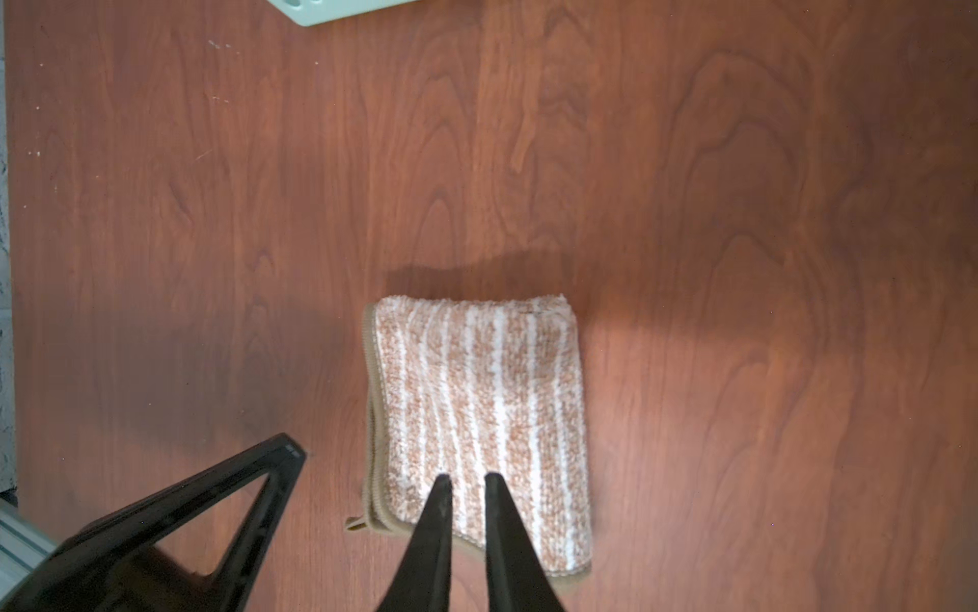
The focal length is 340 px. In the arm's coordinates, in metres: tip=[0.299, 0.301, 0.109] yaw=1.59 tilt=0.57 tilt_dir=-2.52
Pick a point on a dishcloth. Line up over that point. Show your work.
Dishcloth: pixel (477, 400)
Spot straight below the gripper: (529, 419)
Error right in the picture ≈ -0.025 m
Error up in the picture ≈ 0.006 m
Picture right, in the arm's axes = (cos(yaw), sin(yaw)) = (cos(1.59), sin(1.59)) = (-0.019, 1.000)
Picture up, in the arm's axes = (-sin(yaw), cos(yaw)) = (-1.000, -0.019)
Move = error right × picture right + error up × picture up = -0.025 × (-0.019, 1.000) + 0.006 × (-1.000, -0.019) = (-0.006, -0.025) m
Goal = tip + move = (0.299, 0.301) + (-0.006, -0.025) = (0.293, 0.276) m
Distance to move = √((-0.006)² + (-0.025)²) = 0.026 m
Lined up already (within 0.02 m)? 0.026 ≥ 0.02, so no
